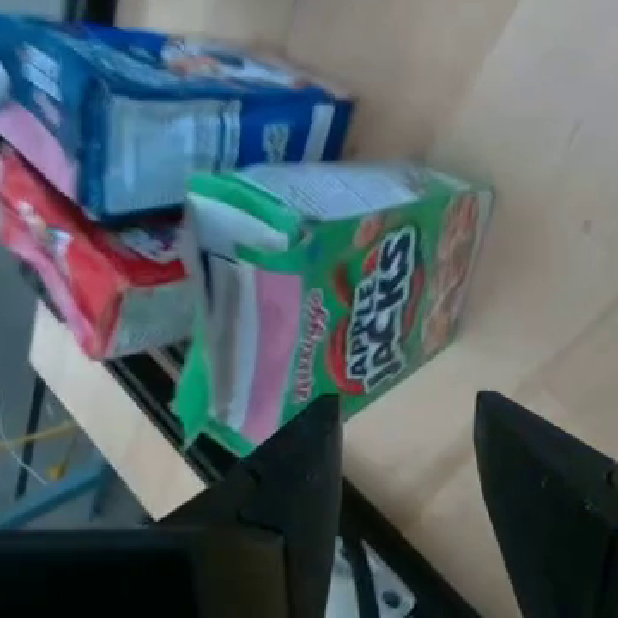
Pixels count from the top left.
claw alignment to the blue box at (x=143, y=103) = 0.07 m to the left, 0.06 m up
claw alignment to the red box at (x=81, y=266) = 0.10 m to the left, 0.01 m up
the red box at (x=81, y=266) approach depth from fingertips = 0.08 m
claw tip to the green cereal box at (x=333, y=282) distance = 0.05 m
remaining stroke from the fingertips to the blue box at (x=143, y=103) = 0.08 m
